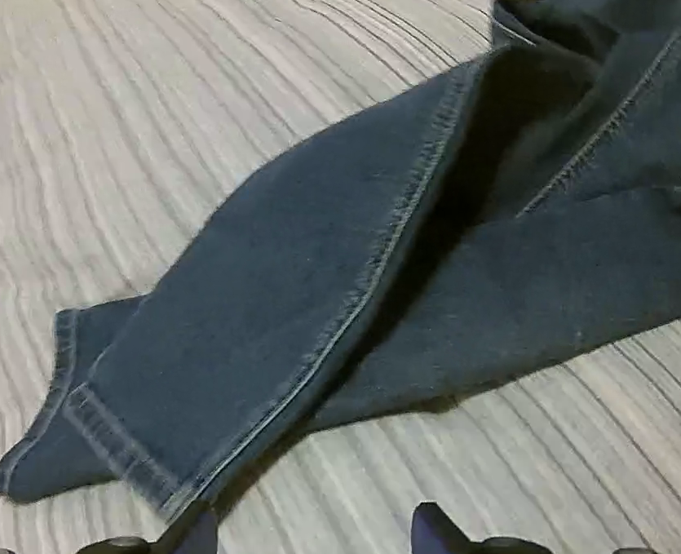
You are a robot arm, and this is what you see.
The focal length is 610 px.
Q: Who's closer to the camera, the bed @ (246, 51) or the surface at (197, 485)?
A: The surface at (197, 485).
Q: Any idea how far the bed @ (246, 51) is from the surface at (119, 165)?
A: 13.5cm.
Q: I want to know how far the surface at (119, 165) is from the camera.
A: 43.2cm.
Q: Find out if the surface at (525, 392) is farther than 48cm from the camera
A: No.
